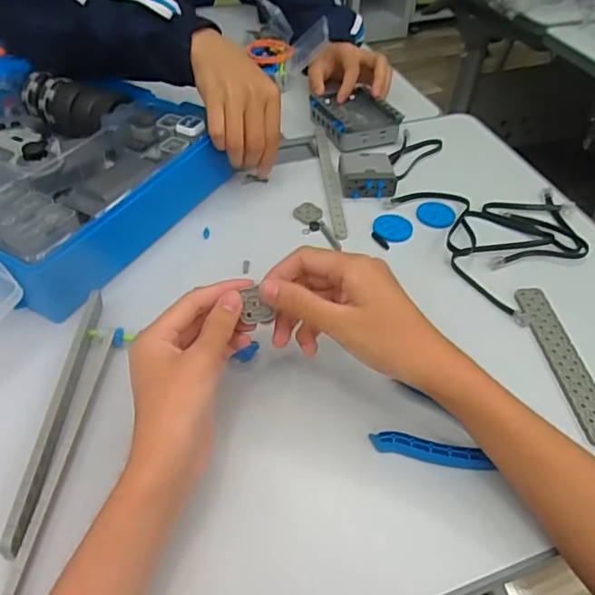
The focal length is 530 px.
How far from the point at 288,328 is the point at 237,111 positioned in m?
0.23

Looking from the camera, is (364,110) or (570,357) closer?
(570,357)

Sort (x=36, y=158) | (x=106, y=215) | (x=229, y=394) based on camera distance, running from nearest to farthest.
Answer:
(x=229, y=394) < (x=106, y=215) < (x=36, y=158)

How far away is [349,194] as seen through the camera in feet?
1.85

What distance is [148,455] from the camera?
0.29m

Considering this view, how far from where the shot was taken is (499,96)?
4.503ft

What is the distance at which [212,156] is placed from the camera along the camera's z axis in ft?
1.73

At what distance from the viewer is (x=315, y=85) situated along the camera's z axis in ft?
2.23

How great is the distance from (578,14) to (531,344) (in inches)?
29.44

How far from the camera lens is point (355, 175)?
1.826 ft

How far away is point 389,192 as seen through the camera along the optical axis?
0.56 meters

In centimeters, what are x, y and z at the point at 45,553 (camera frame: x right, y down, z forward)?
(-15.3, 15.5, 32.2)

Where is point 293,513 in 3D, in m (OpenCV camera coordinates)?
(-0.003, 0.143, 0.352)

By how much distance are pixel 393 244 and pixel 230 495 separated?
284 mm

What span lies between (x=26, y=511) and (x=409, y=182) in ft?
1.49

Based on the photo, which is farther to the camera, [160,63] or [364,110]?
[364,110]

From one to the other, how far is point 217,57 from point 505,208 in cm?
32.7

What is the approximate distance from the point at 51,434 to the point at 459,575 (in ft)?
0.91

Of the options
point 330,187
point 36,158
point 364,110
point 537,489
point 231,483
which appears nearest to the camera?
point 537,489

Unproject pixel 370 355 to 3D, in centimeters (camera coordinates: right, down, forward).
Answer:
(4.6, 3.6, 33.3)

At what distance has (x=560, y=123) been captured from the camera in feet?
4.50

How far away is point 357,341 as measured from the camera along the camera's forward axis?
33.3cm

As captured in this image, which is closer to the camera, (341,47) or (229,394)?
(229,394)
